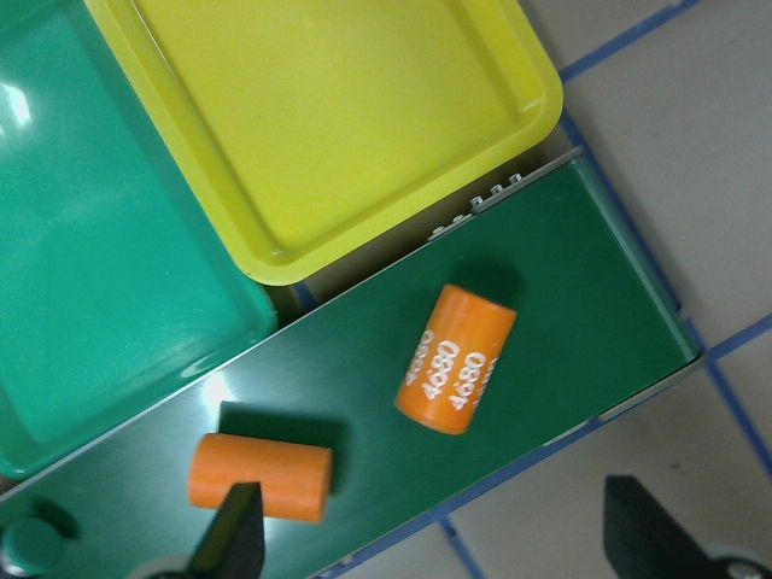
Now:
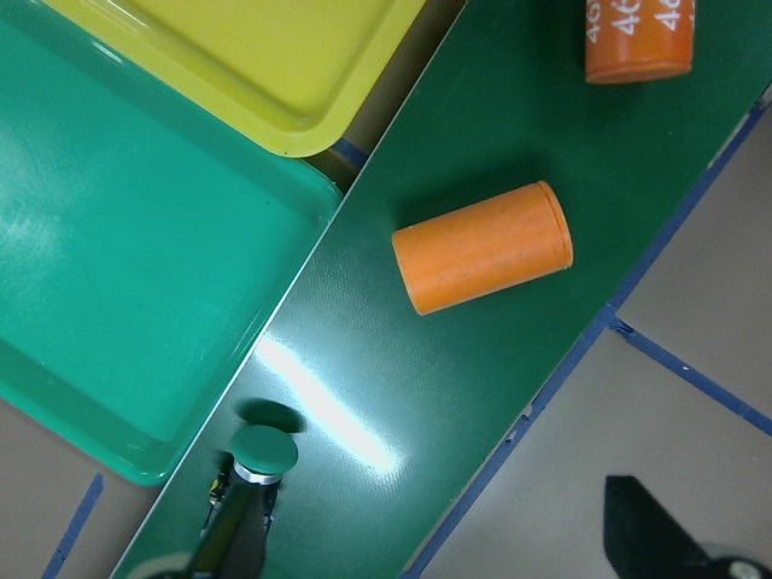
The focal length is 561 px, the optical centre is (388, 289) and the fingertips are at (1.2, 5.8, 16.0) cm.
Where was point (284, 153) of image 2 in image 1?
[247, 273]
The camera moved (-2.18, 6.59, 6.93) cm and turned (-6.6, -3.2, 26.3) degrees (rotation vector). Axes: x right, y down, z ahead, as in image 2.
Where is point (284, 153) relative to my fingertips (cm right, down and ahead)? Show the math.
In image 1: (247, 273)
Lens distortion: small
With the camera's turn undone = (247, 273) rotated by (6.6, 3.2, -26.3) degrees = (271, 268)
Disparity in y = 268 − 153 = 115 px
Pixels from centre = 268 − 289 = -21 px
Depth = (focal length × move down − pixels from centre × move ahead) ÷ disparity = (561 × 6.59 − (-21) × 6.93) ÷ 115 = (3696.99 − (-145.53)) ÷ 115 = 3842.52 ÷ 115 = 33.4 cm
Right of the camera = (x − centre x) × depth ÷ focal length = (284 − 388) × 33.4 ÷ 561 = -6.2 cm
Down from the camera = (y − centre y) × depth ÷ focal length = (153 − 289) × 33.4 ÷ 561 = -8.1 cm
From the fingertips = (right, down, depth) − fingertips = (-6.2, -8.1, 33.4) − (1.2, 5.8, 16.0) = (-7.4, -13.9, 17.4) cm
If I closed now, would that point be between the fingertips? no
